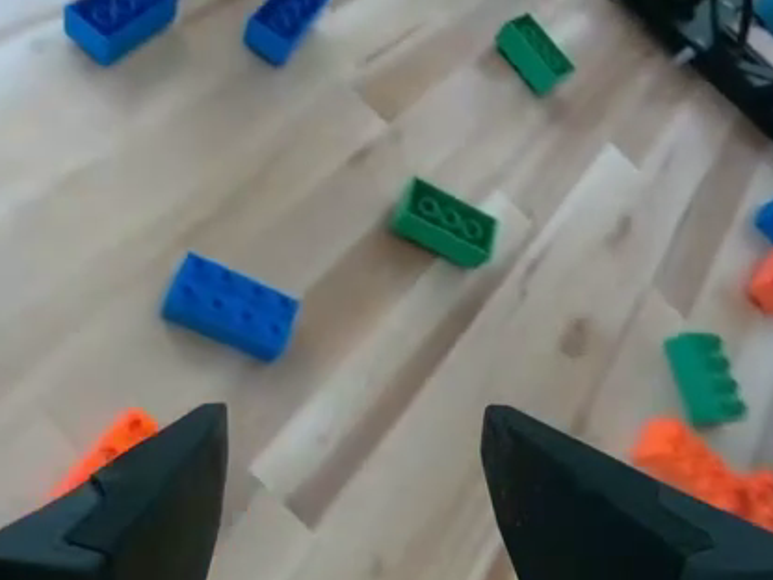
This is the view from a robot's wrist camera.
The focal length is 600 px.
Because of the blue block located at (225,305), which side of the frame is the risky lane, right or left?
left
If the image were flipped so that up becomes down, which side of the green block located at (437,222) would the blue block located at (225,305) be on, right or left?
left
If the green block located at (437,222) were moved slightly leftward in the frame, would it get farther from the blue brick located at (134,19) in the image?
no
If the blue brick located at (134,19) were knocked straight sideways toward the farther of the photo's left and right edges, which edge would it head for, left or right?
right
